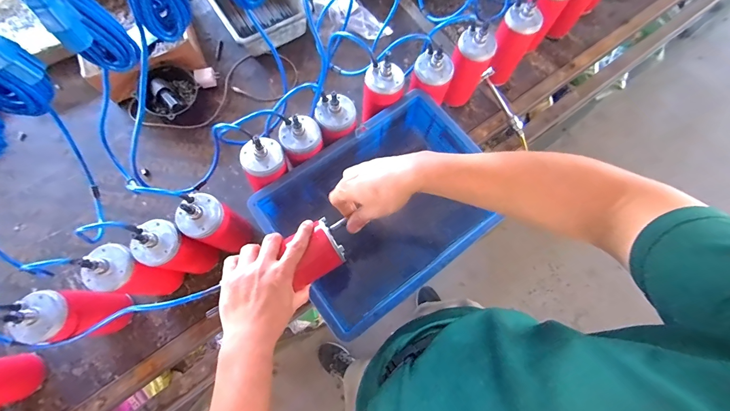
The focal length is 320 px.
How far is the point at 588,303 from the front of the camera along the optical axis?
4.433 ft

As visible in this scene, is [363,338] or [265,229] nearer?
[265,229]

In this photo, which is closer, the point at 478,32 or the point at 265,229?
the point at 265,229

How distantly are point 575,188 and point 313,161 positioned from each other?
0.415m

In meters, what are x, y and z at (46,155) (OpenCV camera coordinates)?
(-0.734, -0.116, 0.737)

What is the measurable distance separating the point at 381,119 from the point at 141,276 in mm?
552

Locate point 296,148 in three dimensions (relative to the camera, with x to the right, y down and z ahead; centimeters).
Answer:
(-12.0, -10.0, 56.1)

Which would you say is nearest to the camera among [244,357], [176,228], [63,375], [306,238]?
[244,357]

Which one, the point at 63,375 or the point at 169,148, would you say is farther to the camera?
the point at 169,148

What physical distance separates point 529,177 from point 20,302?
0.715m

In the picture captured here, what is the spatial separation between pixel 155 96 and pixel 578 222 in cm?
82.6

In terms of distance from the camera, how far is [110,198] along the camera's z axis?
2.246 feet

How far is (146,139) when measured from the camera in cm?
74.9

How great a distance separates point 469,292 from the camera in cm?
140.9

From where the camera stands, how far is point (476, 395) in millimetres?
295

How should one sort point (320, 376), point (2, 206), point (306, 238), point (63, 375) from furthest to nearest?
1. point (320, 376)
2. point (2, 206)
3. point (63, 375)
4. point (306, 238)

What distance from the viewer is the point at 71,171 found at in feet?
2.428

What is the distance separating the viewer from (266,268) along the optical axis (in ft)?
1.389

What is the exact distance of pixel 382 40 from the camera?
33.22 inches

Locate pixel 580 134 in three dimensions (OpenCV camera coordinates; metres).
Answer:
(1.061, -0.348, 1.575)

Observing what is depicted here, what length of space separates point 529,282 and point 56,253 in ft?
5.116

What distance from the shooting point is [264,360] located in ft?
1.207

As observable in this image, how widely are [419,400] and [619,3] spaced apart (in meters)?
1.126
